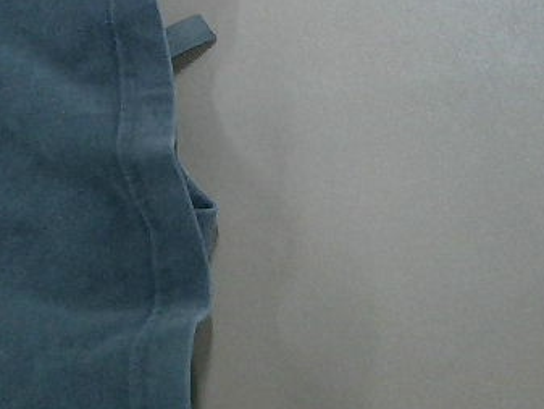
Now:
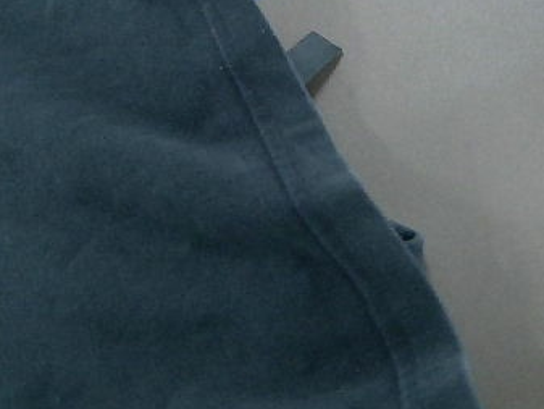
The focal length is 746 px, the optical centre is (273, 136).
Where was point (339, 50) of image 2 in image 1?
[213, 36]
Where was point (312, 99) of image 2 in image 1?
[174, 70]
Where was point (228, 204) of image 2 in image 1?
[69, 135]
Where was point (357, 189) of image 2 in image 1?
[168, 154]
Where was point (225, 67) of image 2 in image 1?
[110, 21]
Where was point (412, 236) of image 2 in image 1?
[210, 206]
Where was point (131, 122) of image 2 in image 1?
[19, 44]
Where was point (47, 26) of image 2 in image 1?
out of view
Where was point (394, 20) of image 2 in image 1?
[265, 24]
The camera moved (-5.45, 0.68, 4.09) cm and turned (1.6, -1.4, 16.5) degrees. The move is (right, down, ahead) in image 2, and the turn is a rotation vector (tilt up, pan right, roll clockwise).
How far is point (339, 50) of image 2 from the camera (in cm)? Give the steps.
Same point in image 1: (213, 36)
Lens distortion: small
Without the rotation = (213, 36) rotated by (-1.6, 1.4, -16.5) degrees = (208, 75)
Parallax in x = 208 - 339 = -131 px
Pixels from centre = 208 - 273 = -65 px
Depth = (focal length × move right - pixels from centre × move ahead) / parallax = (746 × (-5.45) - (-65) × 4.09) / (-131) = (-4065.7 - (-265.85)) / (-131) = -3799.85 / (-131) = 29.0 cm
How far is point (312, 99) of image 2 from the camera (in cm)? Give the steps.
Same point in image 1: (174, 70)
Lens distortion: small
Without the rotation = (174, 70) rotated by (-1.6, 1.4, -16.5) degrees = (181, 119)
Parallax in x = 181 - 312 = -131 px
Pixels from centre = 181 - 273 = -92 px
Depth = (focal length × move right - pixels from centre × move ahead) / parallax = (746 × (-5.45) - (-92) × 4.09) / (-131) = (-4065.7 - (-376.28)) / (-131) = -3689.42 / (-131) = 28.2 cm
